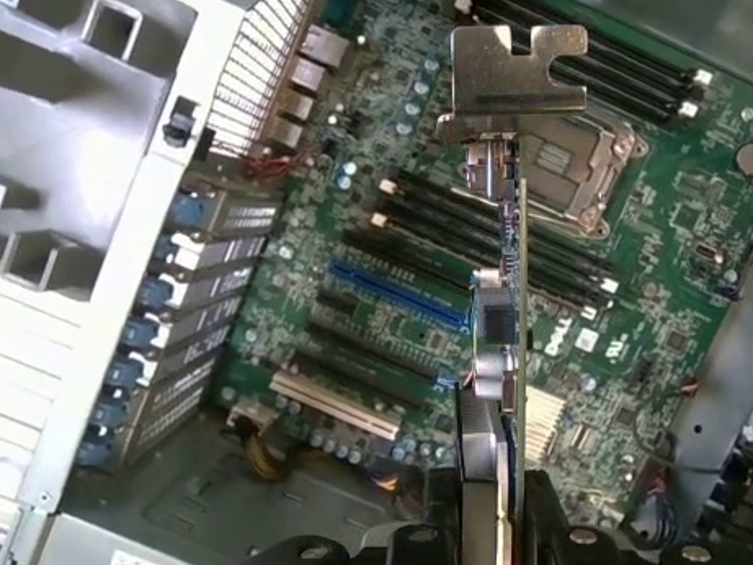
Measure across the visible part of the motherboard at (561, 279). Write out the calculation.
Actual size ~ 28.9 cm
Endpoints: (291, 158), (709, 346)
Size in pixels = sqrt((709 - 291)**2 + (346 - 158)**2) = 458 px
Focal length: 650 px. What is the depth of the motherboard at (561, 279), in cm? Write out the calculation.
Depth = focal length * actual size / size in pixels = 650 * 28.9 / 458 = 41.0 cm
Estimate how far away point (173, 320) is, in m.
0.305
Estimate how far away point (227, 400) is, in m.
0.417
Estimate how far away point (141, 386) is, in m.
0.306
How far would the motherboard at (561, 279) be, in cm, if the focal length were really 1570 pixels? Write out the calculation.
Depth = focal length * actual size / size in pixels = 1570 * 28.9 / 458 = 99.1 cm
